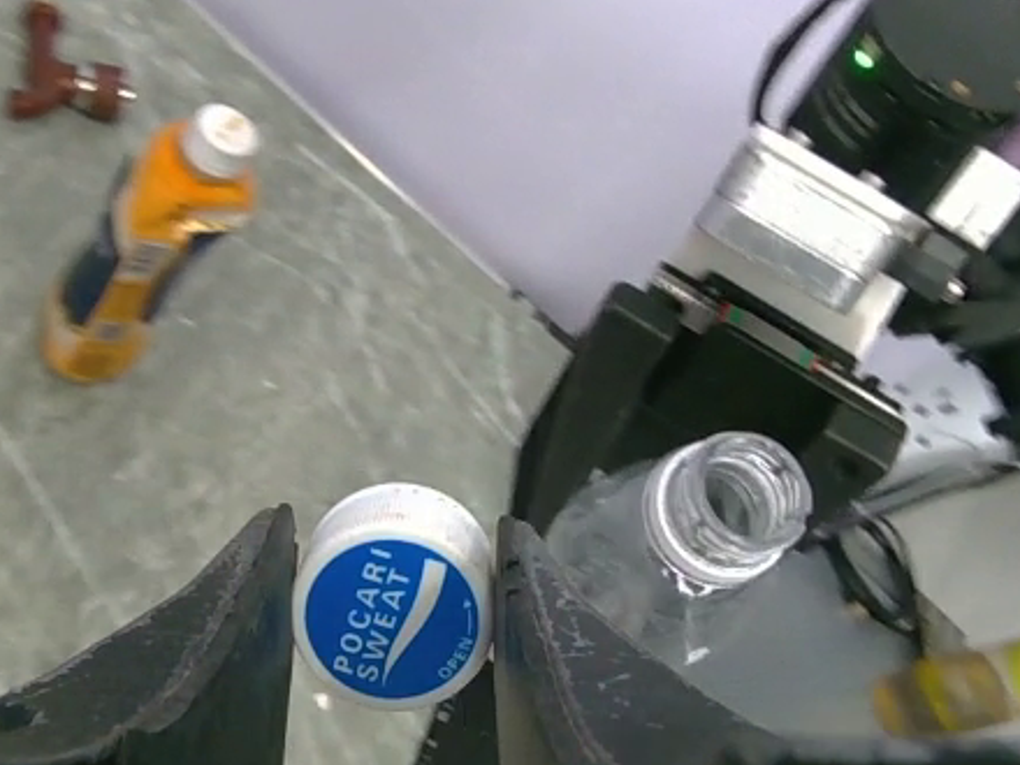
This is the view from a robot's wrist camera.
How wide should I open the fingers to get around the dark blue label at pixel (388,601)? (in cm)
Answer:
Probably around 2.3 cm.
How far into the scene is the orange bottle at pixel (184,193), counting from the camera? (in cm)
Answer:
Estimated at 47.8 cm.
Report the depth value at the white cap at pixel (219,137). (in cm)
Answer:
46.5 cm from the camera.
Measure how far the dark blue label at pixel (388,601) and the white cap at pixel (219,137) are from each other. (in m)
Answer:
roughly 0.378 m
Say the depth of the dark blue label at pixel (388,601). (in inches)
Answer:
It's roughly 5.3 in from the lens.
